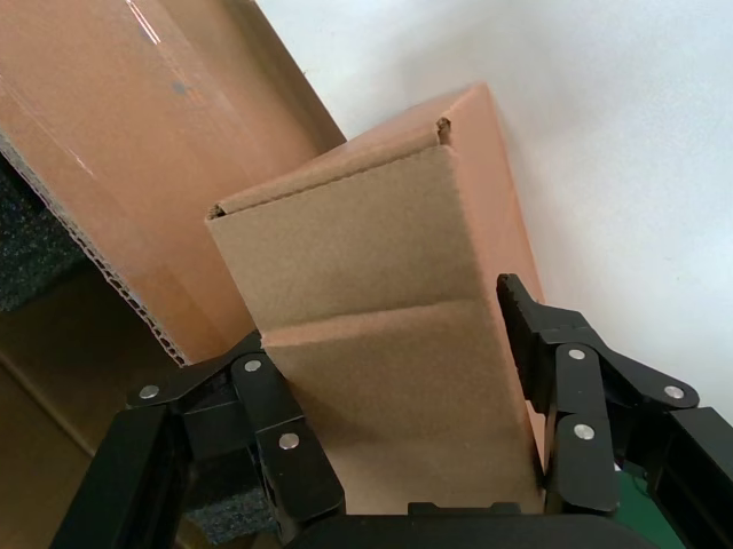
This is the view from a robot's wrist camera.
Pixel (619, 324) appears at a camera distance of 0.34 m.
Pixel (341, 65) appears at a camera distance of 0.29 m.
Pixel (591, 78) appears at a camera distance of 0.28 m.
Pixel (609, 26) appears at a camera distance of 0.26 m.
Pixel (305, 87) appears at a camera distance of 0.31 m.
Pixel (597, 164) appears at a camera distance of 0.30 m.
